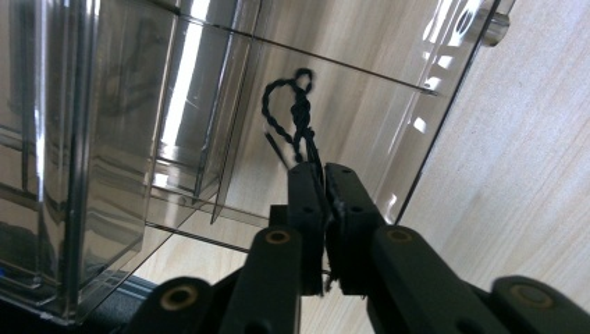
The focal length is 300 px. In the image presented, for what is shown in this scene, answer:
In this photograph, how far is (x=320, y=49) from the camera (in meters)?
0.145

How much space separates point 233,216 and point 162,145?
0.057 m

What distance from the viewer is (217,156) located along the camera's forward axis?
0.169 meters

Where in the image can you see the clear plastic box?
(105, 139)

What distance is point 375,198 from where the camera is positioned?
0.541ft

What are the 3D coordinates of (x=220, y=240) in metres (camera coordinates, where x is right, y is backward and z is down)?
(-0.046, -0.188, 0.045)

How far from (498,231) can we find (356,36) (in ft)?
0.418

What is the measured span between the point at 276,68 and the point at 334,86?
0.100 ft

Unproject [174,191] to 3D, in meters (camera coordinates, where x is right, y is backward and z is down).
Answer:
(-0.072, -0.179, 0.014)

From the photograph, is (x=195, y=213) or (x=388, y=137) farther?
(x=195, y=213)

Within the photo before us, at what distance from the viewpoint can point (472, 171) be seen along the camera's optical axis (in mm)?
154

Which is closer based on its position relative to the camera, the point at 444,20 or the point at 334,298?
the point at 444,20

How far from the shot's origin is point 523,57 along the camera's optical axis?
0.135m

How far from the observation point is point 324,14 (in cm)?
14.0

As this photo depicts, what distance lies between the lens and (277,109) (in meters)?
0.157

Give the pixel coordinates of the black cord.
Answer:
(295, 116)

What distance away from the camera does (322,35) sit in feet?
0.470

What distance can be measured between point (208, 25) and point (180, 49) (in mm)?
19

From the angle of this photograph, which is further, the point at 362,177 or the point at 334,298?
the point at 334,298
